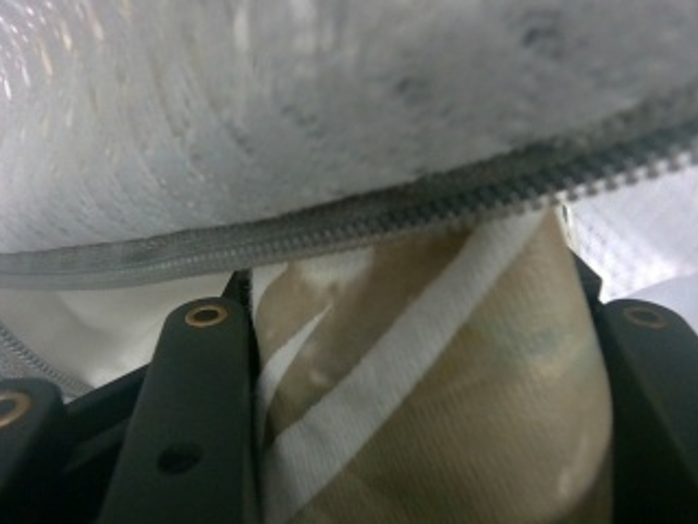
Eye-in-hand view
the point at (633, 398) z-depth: 6.1cm
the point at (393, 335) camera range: 6.4cm
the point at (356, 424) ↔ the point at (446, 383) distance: 1.3cm
